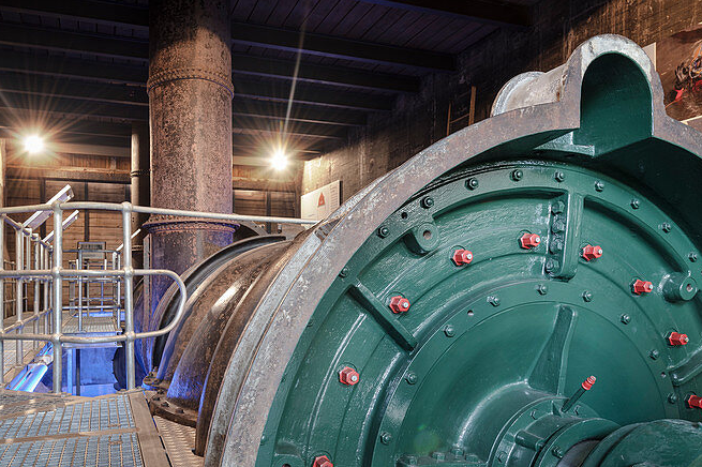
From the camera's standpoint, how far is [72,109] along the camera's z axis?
13.1m

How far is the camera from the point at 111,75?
1050 centimetres

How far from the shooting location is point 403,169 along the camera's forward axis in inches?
51.4

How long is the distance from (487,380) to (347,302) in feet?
1.67

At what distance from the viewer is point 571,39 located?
23.3ft

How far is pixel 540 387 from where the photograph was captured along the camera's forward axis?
177 cm

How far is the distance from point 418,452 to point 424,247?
55cm

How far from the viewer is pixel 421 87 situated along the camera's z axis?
35.2ft

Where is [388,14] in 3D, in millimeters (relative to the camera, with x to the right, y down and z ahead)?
(526, -2914, 8507)

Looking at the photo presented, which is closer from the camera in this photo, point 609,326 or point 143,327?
point 609,326

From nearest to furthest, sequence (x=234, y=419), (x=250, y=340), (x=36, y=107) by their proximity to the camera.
(x=234, y=419), (x=250, y=340), (x=36, y=107)

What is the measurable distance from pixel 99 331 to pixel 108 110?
262 inches

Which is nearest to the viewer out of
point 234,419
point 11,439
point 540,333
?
point 234,419

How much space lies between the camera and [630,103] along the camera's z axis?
1558 millimetres

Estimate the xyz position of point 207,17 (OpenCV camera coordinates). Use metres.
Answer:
(-1.41, -2.12, 6.40)

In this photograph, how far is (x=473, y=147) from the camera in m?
1.34

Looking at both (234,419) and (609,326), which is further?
(609,326)

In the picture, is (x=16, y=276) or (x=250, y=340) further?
(x=16, y=276)

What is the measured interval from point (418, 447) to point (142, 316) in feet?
21.0

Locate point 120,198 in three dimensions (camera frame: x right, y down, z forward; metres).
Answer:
(-6.76, -0.96, 18.58)

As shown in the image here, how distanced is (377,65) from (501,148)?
927cm

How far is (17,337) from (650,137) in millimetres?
3779

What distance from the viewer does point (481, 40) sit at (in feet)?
30.0
